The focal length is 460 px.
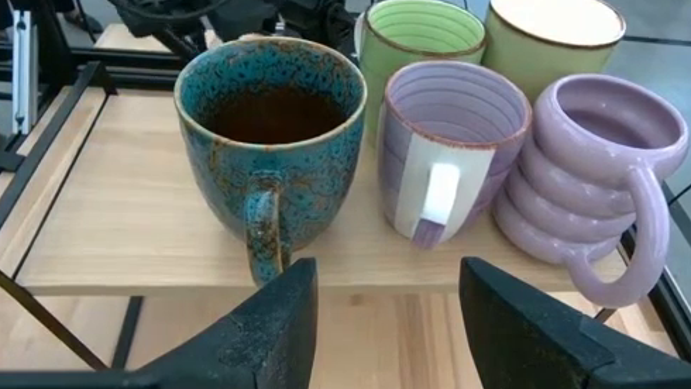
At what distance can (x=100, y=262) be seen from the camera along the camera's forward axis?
29.1 cm

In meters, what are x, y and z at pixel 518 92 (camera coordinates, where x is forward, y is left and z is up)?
(0.273, -0.104, 0.062)

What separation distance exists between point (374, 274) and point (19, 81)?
21.59 inches

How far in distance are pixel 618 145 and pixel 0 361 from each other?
0.49 m

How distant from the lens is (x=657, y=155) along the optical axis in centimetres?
23.9

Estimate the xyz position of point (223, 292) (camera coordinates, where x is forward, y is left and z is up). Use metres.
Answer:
(0.290, 0.077, -0.062)

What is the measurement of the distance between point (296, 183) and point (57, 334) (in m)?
0.22

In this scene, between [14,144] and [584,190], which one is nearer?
[584,190]

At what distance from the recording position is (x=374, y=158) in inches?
14.82

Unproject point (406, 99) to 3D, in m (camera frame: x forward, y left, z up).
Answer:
(0.288, -0.039, 0.060)

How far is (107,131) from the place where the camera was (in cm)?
37.3

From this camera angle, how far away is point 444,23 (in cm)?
33.4

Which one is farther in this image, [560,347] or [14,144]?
[14,144]

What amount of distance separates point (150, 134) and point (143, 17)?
0.414ft

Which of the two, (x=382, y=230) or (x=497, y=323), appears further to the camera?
(x=382, y=230)

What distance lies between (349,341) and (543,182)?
0.23m

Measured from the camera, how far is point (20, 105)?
0.58 m

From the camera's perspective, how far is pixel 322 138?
0.21 m

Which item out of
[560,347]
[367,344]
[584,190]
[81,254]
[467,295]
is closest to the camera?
[560,347]

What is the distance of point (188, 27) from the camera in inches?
18.02

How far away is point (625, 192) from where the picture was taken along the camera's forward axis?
0.823 ft

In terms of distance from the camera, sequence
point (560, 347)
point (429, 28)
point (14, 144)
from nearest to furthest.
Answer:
point (560, 347), point (429, 28), point (14, 144)

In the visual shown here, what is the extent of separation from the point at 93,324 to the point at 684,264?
189.6 cm
